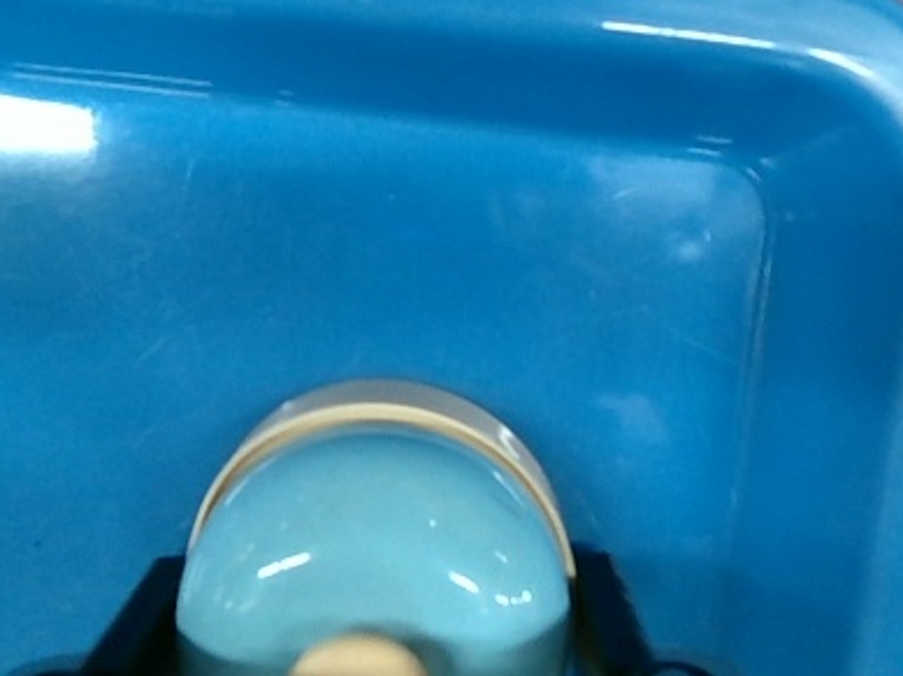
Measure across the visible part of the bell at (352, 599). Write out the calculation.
Physical size ≈ 5.7 cm
Edges: (177, 599), (569, 599)
Size in pixels = 569 - 177 = 392 px
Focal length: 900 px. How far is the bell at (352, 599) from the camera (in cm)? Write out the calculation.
Distance = focal length × physical size / size in pixels = 900 × 5.7 / 392 = 13.1 cm
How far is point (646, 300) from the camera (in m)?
0.151
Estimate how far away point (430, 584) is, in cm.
12.1
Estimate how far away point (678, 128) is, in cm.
13.9
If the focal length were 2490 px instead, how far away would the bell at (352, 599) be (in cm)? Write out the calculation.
Distance = focal length × physical size / size in pixels = 2490 × 5.7 / 392 = 36.2 cm
